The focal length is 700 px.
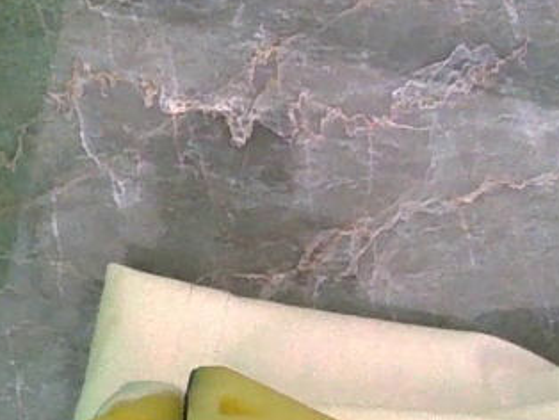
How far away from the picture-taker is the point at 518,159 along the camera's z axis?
13.6 cm

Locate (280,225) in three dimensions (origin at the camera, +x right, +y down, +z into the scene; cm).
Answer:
(0.0, 0.3, 13.3)

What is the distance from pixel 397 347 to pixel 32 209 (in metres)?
0.07

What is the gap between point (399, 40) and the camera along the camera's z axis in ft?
0.44

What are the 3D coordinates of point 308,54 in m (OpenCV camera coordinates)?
(0.005, -0.029, 0.132)

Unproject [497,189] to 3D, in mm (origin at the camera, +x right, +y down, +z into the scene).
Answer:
(40, -4, 136)

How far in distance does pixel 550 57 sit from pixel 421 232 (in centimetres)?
4.0

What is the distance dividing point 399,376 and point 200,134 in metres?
0.06

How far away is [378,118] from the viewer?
0.13 m

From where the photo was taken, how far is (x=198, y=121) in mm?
131

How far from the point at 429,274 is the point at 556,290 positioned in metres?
0.02

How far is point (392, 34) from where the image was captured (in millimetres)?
133

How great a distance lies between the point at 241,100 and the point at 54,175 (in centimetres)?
3.8

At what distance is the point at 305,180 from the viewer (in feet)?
0.44

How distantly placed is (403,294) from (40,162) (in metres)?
0.07

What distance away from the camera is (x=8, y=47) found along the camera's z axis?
126 millimetres

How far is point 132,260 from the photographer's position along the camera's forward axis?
0.431 feet

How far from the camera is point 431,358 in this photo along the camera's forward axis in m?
0.13
